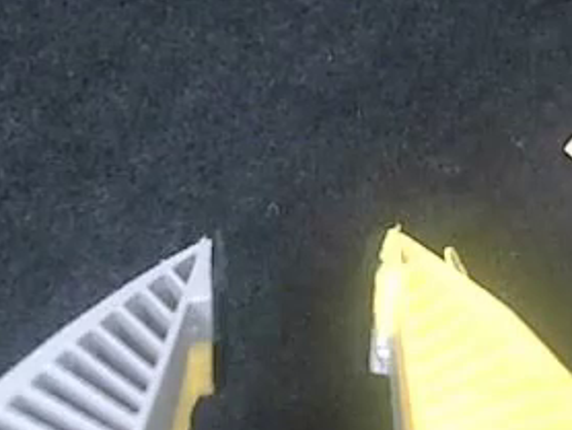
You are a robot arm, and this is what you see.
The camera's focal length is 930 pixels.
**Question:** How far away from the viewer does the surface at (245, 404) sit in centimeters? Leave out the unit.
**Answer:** 16.2

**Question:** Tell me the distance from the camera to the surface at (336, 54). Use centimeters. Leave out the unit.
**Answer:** 17.3

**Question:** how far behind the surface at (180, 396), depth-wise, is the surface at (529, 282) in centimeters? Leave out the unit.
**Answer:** 5.6

